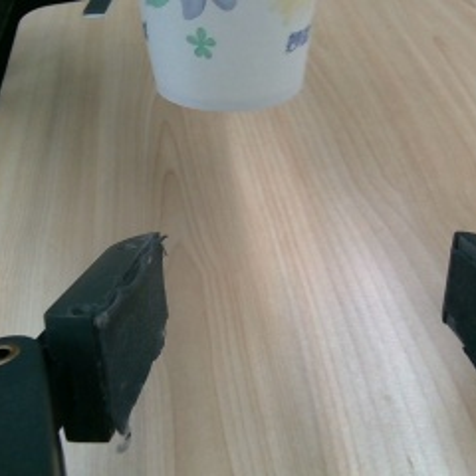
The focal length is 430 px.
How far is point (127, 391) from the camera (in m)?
0.077
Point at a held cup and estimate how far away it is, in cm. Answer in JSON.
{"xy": [229, 50], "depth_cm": 12.4}
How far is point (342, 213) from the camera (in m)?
0.243
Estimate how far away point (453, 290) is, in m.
0.097
